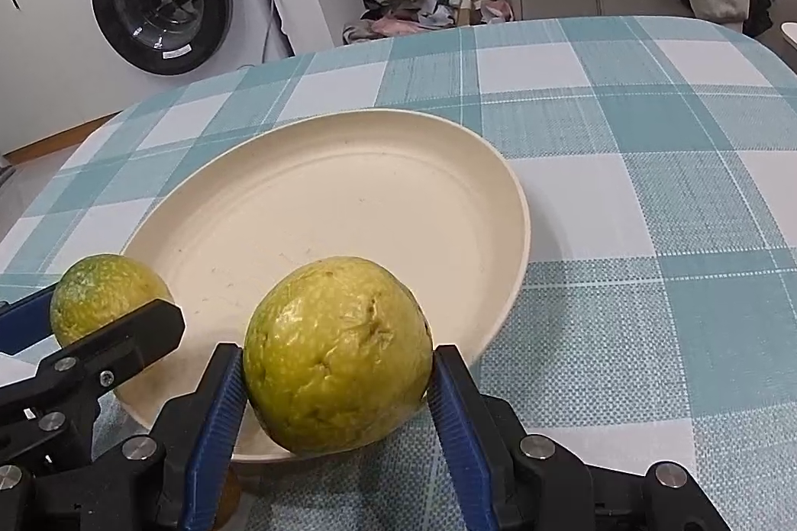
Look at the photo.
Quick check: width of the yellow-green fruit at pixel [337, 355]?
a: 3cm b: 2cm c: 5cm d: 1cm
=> c
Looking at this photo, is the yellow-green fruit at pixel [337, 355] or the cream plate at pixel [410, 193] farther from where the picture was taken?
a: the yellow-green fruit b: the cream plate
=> b
